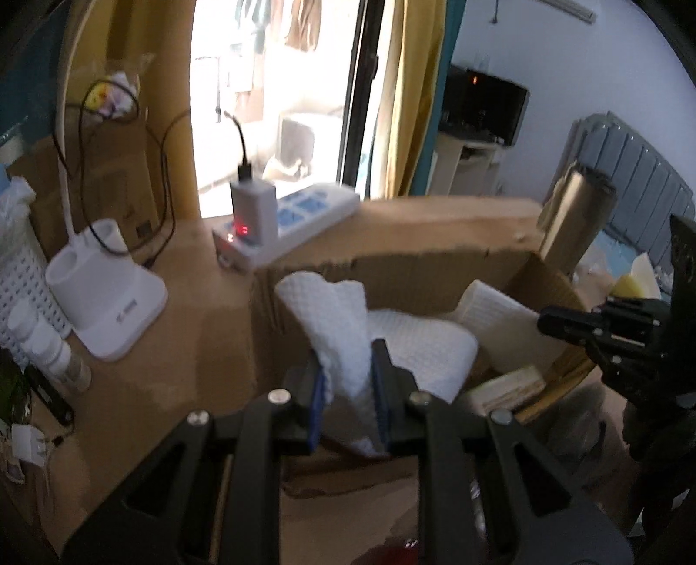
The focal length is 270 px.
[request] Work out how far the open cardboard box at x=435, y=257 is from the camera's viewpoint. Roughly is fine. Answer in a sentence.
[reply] The open cardboard box at x=435, y=257 lies at roughly 19 cm from the camera.
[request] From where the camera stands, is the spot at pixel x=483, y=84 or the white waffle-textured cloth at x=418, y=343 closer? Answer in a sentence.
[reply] Measured from the camera, the closer of the spot at pixel x=483, y=84 and the white waffle-textured cloth at x=418, y=343 is the white waffle-textured cloth at x=418, y=343.
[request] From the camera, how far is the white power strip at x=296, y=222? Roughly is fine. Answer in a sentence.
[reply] Along the camera's viewing axis, the white power strip at x=296, y=222 is 28 cm out.
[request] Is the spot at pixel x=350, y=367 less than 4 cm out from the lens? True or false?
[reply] false
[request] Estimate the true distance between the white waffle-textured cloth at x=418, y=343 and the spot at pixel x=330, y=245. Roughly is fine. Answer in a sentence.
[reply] Taking depth into account, the white waffle-textured cloth at x=418, y=343 and the spot at pixel x=330, y=245 are 19 cm apart.
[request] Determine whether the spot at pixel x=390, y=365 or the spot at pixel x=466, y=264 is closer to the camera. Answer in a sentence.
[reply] The spot at pixel x=390, y=365 and the spot at pixel x=466, y=264 differ in depth, and the closer of them is the spot at pixel x=390, y=365.
